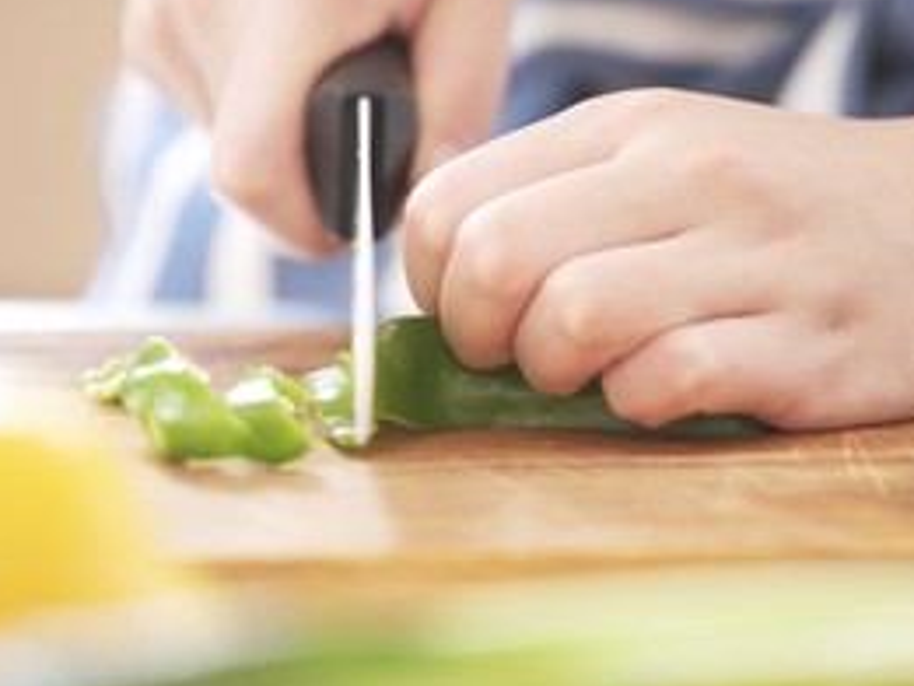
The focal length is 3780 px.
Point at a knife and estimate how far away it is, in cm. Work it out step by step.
Location: (362, 183)
Opposite edges: (358, 442), (365, 47)
Apparent size = √((365 − 358)² + (442 − 47)²) = 395 px
Actual size ≈ 5.9 cm
Depth = focal length × actual size ÷ apparent size = 3780 × 5.9 ÷ 395 = 56.5 cm
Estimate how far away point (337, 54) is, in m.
0.584
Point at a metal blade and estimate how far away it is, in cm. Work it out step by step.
Location: (362, 274)
Opposite edges: (362, 442), (365, 96)
Apparent size = √((365 − 362)² + (442 − 96)²) = 346 px
Actual size ≈ 4.7 cm
Depth = focal length × actual size ÷ apparent size = 3780 × 4.7 ÷ 346 = 51.3 cm
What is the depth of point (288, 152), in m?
0.573
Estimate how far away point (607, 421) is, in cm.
51.0
